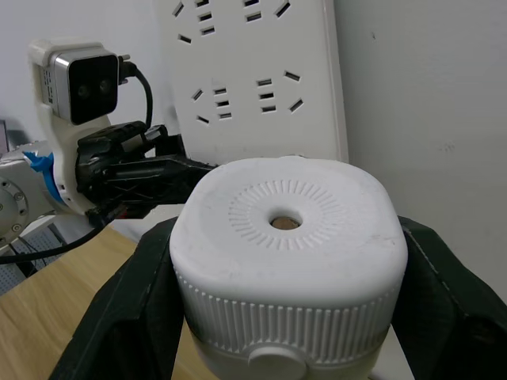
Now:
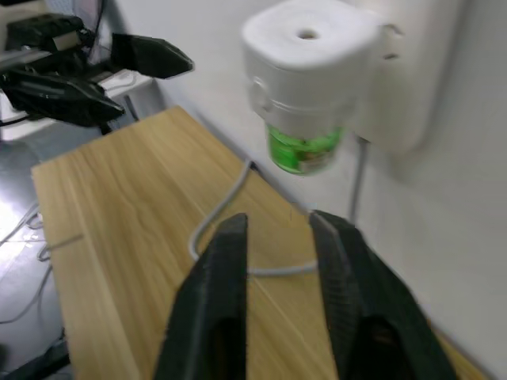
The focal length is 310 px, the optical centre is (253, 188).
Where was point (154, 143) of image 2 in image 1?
[89, 275]
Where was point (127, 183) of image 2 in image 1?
[62, 331]
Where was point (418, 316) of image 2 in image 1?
on the gripper
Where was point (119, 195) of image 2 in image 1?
[53, 349]
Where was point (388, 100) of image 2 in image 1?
hidden
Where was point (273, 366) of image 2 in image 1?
out of view
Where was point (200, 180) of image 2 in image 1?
hidden
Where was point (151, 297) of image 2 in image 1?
out of view
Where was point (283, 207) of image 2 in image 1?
hidden
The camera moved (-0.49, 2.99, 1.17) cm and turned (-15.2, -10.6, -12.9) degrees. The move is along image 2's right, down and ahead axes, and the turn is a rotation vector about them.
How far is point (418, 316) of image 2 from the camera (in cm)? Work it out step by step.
In image 1: it moves with the camera, so can't triangulate
Depth by eye ≈ 6.2 cm
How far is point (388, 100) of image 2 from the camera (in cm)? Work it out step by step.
In image 1: hidden, so can't triangulate
Depth by eye ≈ 18.4 cm
